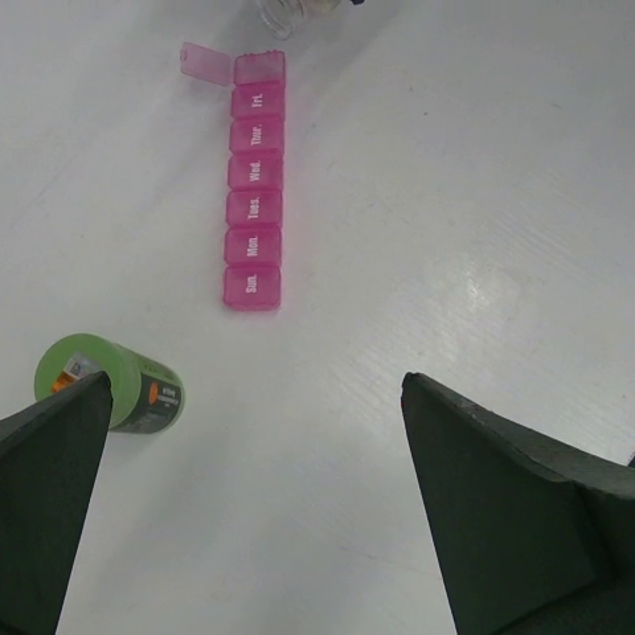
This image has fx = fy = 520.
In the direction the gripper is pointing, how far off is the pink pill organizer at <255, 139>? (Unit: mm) 257 mm
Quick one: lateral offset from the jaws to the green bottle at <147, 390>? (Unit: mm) 62 mm left
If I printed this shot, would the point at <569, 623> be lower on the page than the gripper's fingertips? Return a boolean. true
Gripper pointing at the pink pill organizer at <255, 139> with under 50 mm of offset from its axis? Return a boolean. false
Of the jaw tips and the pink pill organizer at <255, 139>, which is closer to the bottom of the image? the jaw tips
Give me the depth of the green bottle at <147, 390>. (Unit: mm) 292 mm
